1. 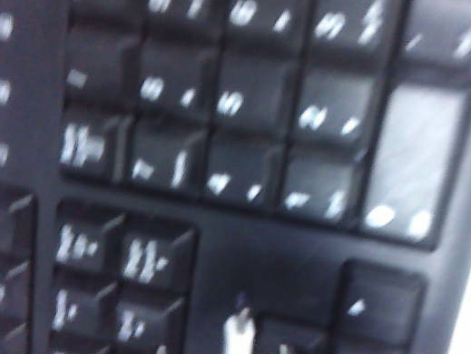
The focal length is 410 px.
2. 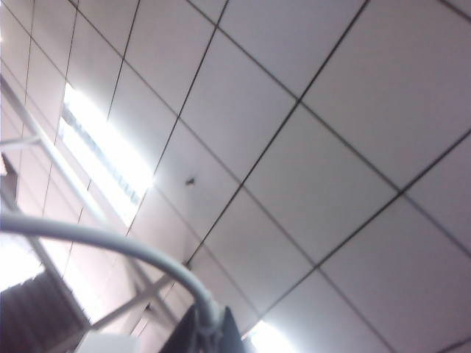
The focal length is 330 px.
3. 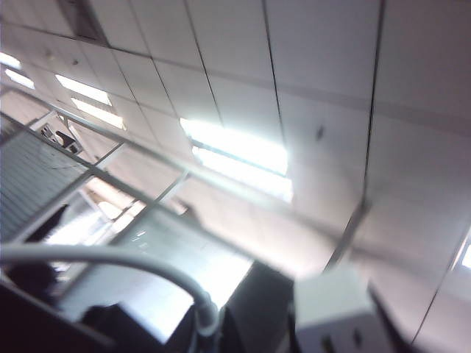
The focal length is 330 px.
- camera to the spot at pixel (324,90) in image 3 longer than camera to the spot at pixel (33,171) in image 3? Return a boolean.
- false
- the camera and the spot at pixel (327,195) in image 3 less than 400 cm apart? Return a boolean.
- true
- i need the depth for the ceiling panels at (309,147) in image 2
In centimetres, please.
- 146.2 cm
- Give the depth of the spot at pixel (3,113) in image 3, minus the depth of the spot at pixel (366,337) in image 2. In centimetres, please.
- 240.8 cm
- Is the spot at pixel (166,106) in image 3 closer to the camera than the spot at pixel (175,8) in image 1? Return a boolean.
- false
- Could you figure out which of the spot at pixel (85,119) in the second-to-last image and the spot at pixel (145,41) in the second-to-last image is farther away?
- the spot at pixel (85,119) in the second-to-last image
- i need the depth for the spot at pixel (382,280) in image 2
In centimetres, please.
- 141.4 cm
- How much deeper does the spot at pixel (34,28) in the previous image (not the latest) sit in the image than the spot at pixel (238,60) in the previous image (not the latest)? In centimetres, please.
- 103.0 cm
